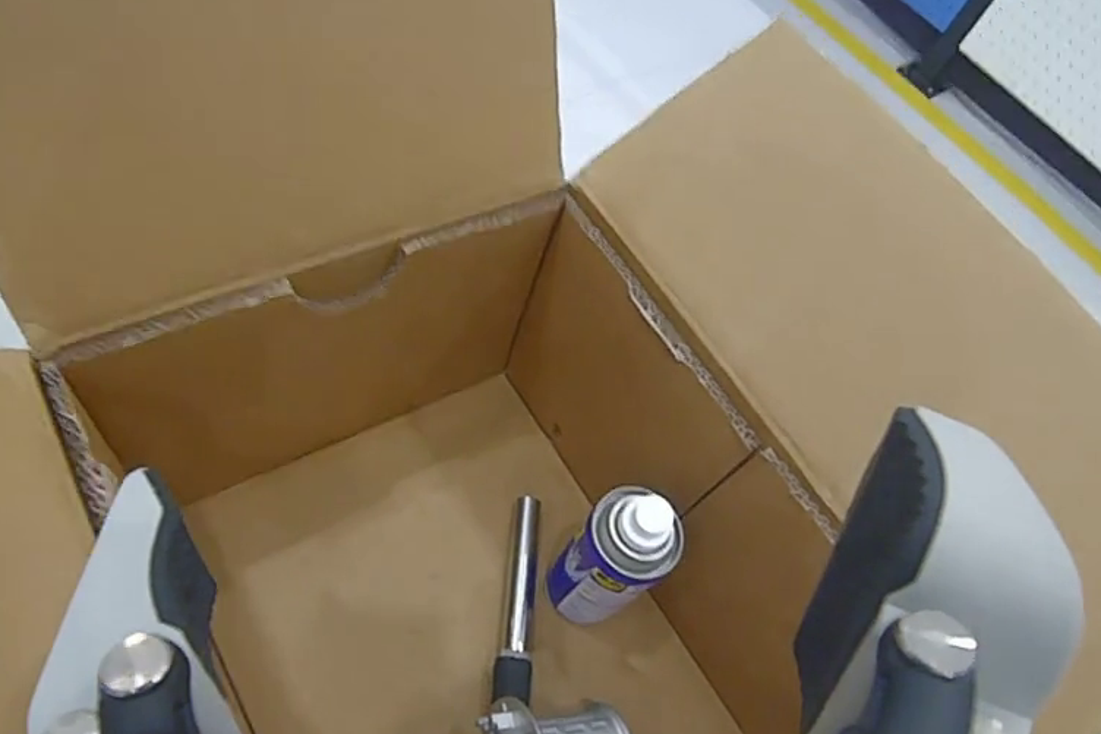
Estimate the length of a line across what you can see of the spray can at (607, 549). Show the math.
Actual span ≈ 3.8 cm
Edges: (584, 527), (647, 589)
Apparent span = sqrt((647 - 584)^2 + (589 - 527)^2) = 88 px
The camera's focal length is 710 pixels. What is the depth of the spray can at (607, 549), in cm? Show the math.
Depth = focal length * actual span / apparent span = 710 * 3.8 / 88 = 30.7 cm
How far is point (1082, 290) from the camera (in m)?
1.69
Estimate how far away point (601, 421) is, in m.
0.38
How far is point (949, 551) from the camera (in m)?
0.08
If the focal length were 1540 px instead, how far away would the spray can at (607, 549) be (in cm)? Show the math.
Depth = focal length * actual span / apparent span = 1540 * 3.8 / 88 = 66.5 cm
